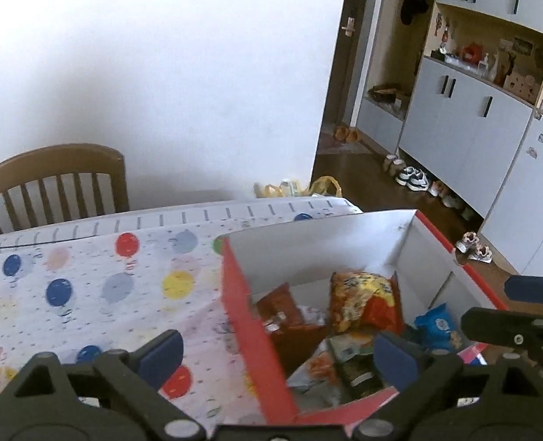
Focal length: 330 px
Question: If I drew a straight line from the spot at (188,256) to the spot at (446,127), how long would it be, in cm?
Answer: 210.0 cm

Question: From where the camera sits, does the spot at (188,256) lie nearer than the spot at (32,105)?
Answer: yes

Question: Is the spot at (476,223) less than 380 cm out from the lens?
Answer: yes

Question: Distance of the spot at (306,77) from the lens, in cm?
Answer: 113.7 cm

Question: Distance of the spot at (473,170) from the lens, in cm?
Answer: 179.2 cm

